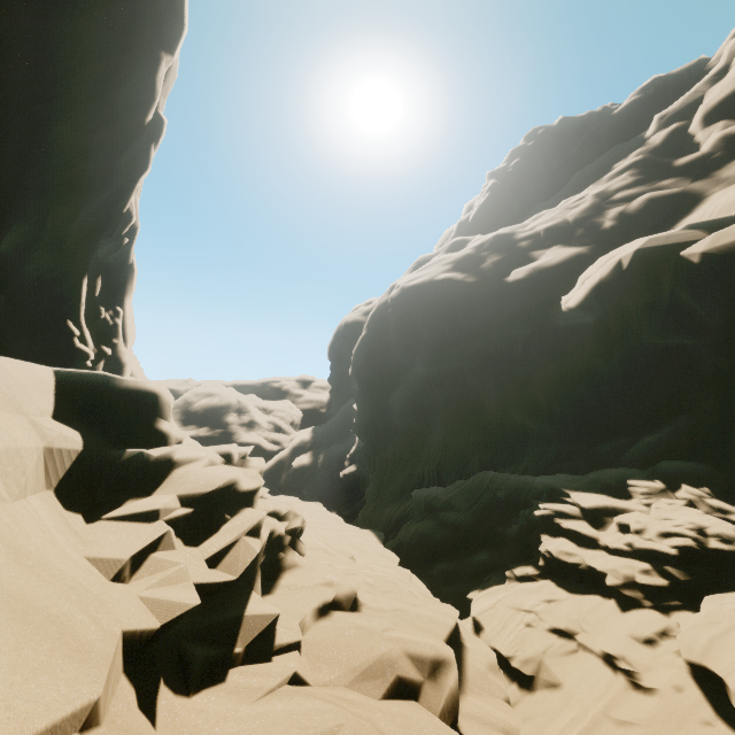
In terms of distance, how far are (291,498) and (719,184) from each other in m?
38.8

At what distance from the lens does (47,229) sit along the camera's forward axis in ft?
43.9

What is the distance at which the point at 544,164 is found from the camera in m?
58.7

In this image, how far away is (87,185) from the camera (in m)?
13.4

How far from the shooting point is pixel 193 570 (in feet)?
13.5

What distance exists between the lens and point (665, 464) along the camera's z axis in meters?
15.7

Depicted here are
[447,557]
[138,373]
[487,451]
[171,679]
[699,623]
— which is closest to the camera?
[171,679]

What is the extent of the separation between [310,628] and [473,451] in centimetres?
2770

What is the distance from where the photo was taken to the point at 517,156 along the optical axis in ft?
208

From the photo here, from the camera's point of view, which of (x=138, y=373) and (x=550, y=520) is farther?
(x=138, y=373)

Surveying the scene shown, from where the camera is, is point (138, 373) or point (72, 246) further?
point (138, 373)

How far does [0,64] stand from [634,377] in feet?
92.0

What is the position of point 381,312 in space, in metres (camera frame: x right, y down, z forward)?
(1.90, -7.21, 48.56)

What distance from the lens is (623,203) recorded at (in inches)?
1277

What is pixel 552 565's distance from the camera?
1428 centimetres

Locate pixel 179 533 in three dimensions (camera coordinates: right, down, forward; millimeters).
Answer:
(-2349, 2076, 4598)

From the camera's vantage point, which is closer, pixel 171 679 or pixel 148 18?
pixel 171 679

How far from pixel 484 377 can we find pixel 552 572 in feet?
58.9

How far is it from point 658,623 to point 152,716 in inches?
523

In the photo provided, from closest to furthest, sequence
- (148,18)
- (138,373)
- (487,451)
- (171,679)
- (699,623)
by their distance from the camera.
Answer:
(171,679), (699,623), (148,18), (138,373), (487,451)

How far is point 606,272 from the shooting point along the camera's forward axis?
822 inches

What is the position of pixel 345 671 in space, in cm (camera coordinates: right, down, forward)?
(-30, 405, 490)

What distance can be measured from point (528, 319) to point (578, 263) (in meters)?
6.34
